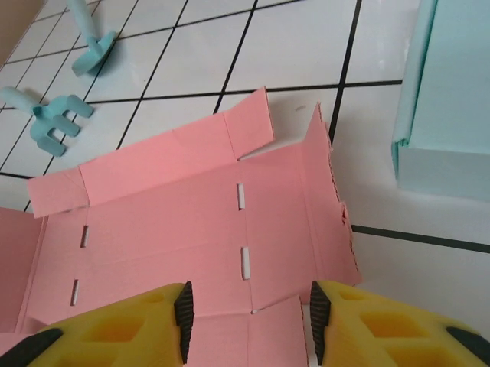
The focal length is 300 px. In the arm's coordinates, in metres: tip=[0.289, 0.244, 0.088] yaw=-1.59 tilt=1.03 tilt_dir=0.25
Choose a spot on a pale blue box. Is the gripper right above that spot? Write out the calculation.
Pale blue box: pixel (444, 100)
Going straight down, the gripper lands at: (315, 320)
Offset right in the image ≈ 0.078 m
Offset up in the image ≈ 0.080 m
Image right, in the arm's axes = (cos(yaw), sin(yaw)) = (cos(-1.59), sin(-1.59)) = (-0.019, -1.000)
Image up, in the arm's axes = (-sin(yaw), cos(yaw)) = (1.000, -0.019)
Move = offset right · image right + offset up · image up = 0.078 · (-0.019, -1.000) + 0.080 · (1.000, -0.019) = (0.079, -0.080) m
New position = tip + move = (0.289, 0.244) + (0.079, -0.080) = (0.368, 0.164) m
Distance to move = √(0.079² + (-0.080)²) = 0.112 m
Lined up (within 0.02 m)? 0.112 ≥ 0.02, so no
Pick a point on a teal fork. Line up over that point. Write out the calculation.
Teal fork: pixel (53, 118)
Going straight down, the gripper lands at: (315, 320)
Offset right in the image ≈ -0.268 m
Offset up in the image ≈ 0.226 m
Image right, in the arm's axes = (cos(yaw), sin(yaw)) = (cos(-1.59), sin(-1.59)) = (-0.019, -1.000)
Image up, in the arm's axes = (-sin(yaw), cos(yaw)) = (1.000, -0.019)
Move = offset right · image right + offset up · image up = -0.268 · (-0.019, -1.000) + 0.226 · (1.000, -0.019) = (0.231, 0.264) m
New position = tip + move = (0.289, 0.244) + (0.231, 0.264) = (0.520, 0.508) m
Distance to move = √(0.231² + 0.264²) = 0.351 m
Lined up already (within 0.02 m)? 0.351 ≥ 0.02, so no
